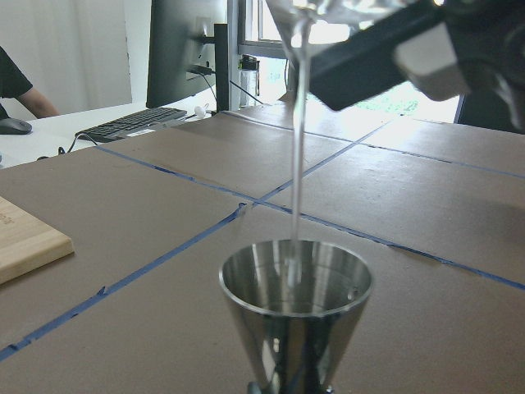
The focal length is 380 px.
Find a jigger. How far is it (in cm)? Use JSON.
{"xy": [296, 308], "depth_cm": 14.6}
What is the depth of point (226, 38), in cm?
108.7
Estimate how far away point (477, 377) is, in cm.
29.2
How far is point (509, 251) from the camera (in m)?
0.467
